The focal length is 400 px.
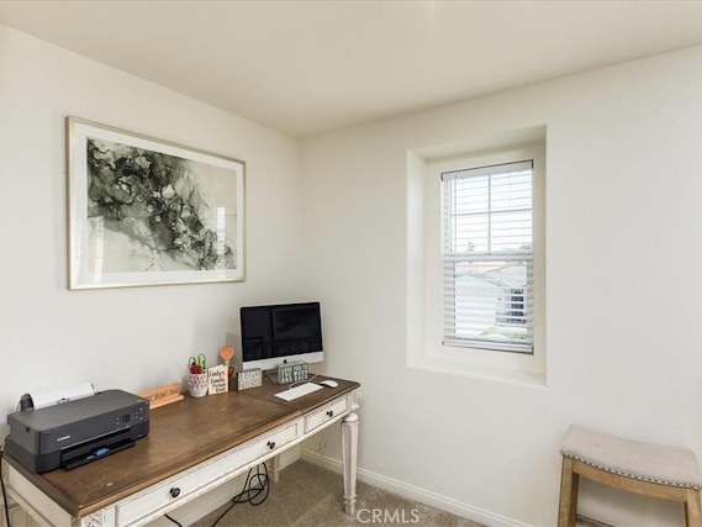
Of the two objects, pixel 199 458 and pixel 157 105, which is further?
pixel 157 105

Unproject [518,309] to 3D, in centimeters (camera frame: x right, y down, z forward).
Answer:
(98, 27, 240)

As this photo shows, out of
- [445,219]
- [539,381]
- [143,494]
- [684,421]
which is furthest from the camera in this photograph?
[445,219]

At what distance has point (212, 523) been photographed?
7.17 feet

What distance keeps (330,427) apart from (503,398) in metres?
1.22

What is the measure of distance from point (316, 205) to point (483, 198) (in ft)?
3.75

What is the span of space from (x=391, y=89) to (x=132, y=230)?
4.98 feet

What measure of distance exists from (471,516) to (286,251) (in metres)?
1.98

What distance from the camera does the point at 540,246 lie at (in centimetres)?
232

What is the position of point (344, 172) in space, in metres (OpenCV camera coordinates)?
(-0.05, -0.63, 2.79)

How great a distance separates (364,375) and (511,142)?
1.70 metres

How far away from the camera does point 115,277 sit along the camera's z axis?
188 centimetres

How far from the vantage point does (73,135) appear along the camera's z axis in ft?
5.67

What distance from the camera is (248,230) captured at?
261 cm

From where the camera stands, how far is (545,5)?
149cm

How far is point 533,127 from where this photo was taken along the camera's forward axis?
2152 millimetres

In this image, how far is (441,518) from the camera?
227cm

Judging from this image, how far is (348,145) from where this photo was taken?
2.77m

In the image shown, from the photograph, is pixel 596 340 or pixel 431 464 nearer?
pixel 596 340

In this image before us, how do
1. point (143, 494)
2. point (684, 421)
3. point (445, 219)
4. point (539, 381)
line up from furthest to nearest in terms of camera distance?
point (445, 219) → point (539, 381) → point (684, 421) → point (143, 494)

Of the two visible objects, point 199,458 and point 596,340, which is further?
point 596,340

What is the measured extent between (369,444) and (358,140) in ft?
6.61

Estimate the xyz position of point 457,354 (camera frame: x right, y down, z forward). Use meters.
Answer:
(0.67, 0.58, 2.59)
